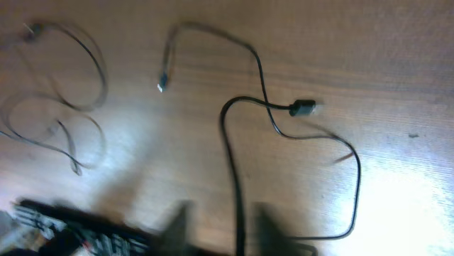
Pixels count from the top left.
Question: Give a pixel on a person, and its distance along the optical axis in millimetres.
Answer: I can't spot any person.

